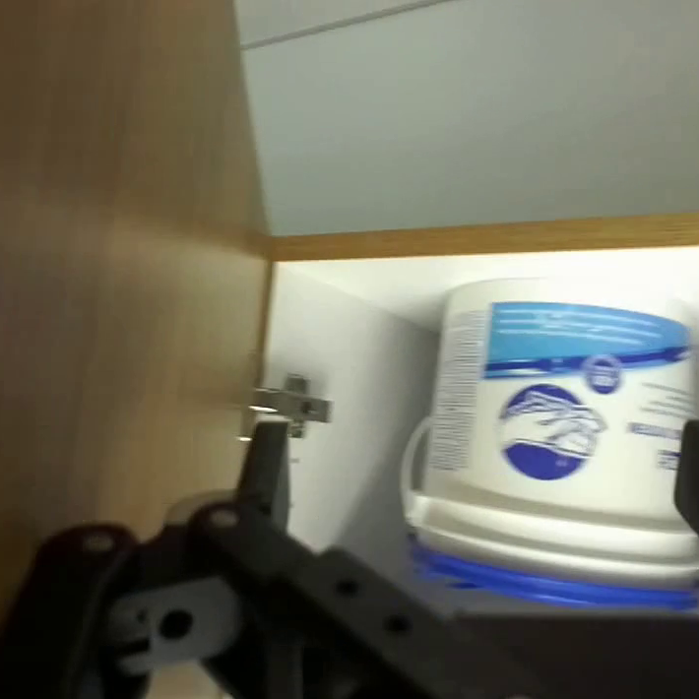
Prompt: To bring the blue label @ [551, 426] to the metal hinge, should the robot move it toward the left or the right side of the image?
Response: left

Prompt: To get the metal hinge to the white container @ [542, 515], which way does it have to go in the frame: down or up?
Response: down

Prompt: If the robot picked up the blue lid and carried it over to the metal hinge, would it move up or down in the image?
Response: up

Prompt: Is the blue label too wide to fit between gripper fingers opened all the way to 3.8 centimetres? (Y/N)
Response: Y

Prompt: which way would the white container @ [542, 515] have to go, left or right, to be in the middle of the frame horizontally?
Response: left

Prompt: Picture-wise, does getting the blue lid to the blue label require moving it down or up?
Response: up

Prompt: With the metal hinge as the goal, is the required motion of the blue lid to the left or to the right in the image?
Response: left

